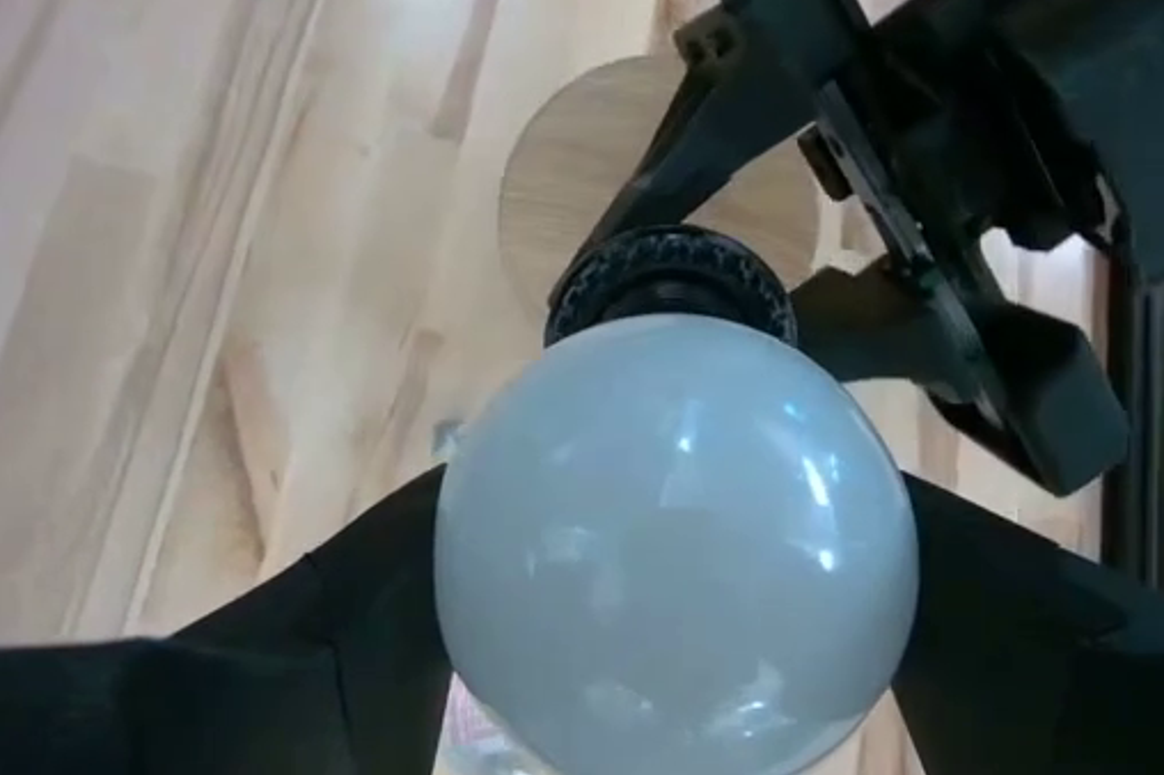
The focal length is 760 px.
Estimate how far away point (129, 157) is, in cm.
38.1
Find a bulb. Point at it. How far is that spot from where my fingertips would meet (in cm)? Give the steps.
Where the fingertips would meet: at (683, 493), depth ≈ 10.9 cm
Bulb: at (677, 560), depth ≈ 7.8 cm
Ahead = object depth − fingertip depth = 7.8 − 10.9 = -3.1 cm
Right of the fingertips ≈ -0.4 cm
Down from the fingertips ≈ 0.2 cm
Straight-line distance = √(ahead² + right² + down²) = √((-3.1)² + (-0.4)² + 0.2²) = 3.1 cm
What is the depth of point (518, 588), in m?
0.080
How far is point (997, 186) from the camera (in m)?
0.165
